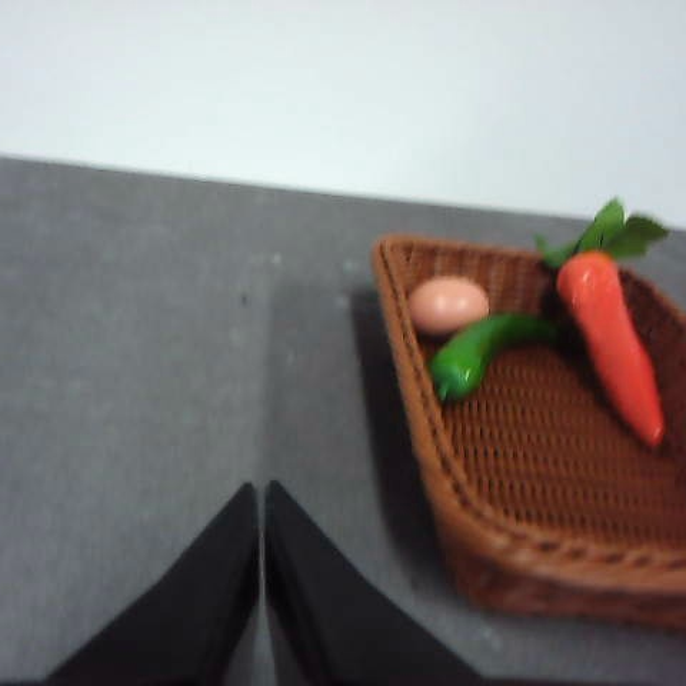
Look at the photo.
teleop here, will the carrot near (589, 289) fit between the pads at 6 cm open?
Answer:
yes
